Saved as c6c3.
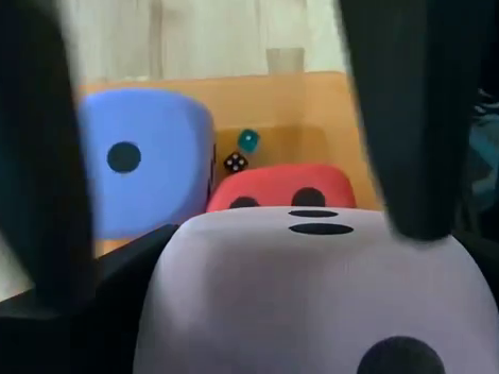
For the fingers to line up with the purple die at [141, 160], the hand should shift 8 centimeters left.
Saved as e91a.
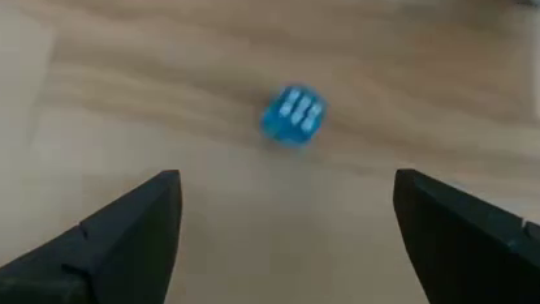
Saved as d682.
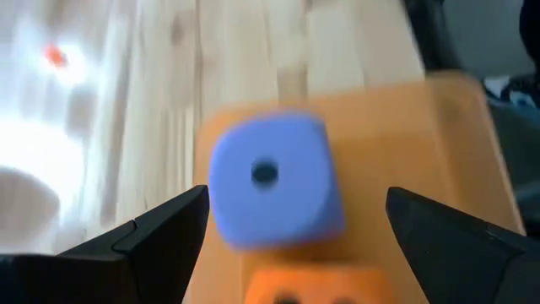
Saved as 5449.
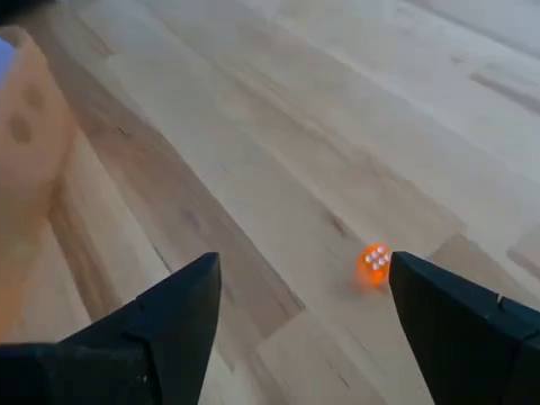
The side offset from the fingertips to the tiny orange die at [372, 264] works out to 3 centimeters right.
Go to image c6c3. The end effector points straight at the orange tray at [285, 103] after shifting 0 centimeters left and 2 centimeters up.
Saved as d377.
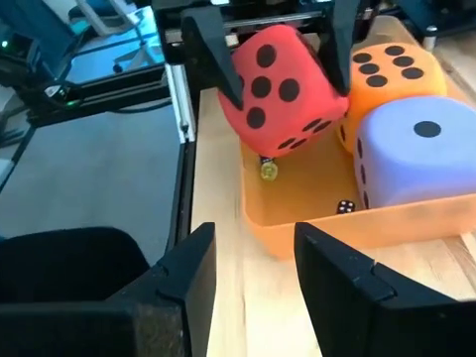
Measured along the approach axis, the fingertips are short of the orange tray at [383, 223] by 10 centimeters.
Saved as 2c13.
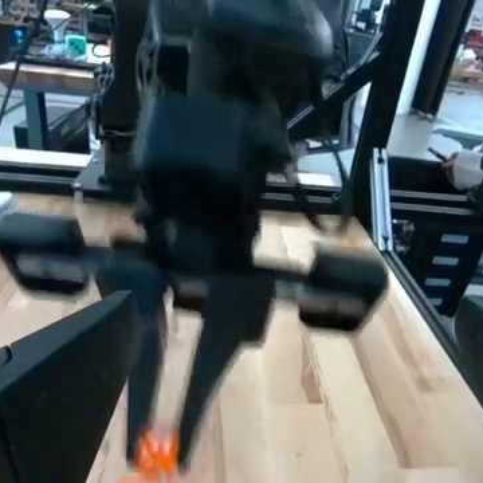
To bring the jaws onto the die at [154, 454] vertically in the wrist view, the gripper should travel 9 centimeters down.
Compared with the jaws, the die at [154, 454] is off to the left.
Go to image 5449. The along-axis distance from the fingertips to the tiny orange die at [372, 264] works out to 6 centimeters.
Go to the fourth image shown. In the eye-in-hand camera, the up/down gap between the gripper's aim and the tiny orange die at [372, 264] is 3 centimeters down.
